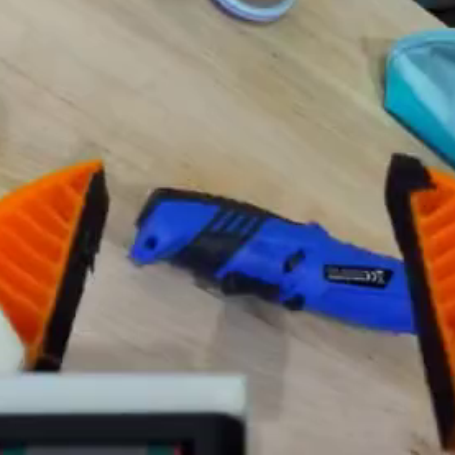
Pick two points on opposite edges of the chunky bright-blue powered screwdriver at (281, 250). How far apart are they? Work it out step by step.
Real size ~ 4.7 cm
Endpoints: (269, 299), (289, 220)
Size in the image = sqrt((289 - 269)**2 + (299 - 220)**2) = 81 px
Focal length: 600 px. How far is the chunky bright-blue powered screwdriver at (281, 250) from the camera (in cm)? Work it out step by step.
Depth = focal length * real size / size in the image = 600 * 4.7 / 81 = 34.8 cm
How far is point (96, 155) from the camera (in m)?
0.349
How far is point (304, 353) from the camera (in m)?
0.368
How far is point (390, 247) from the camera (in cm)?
42.5
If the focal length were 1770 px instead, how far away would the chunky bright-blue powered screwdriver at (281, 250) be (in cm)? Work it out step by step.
Depth = focal length * real size / size in the image = 1770 * 4.7 / 81 = 102.7 cm
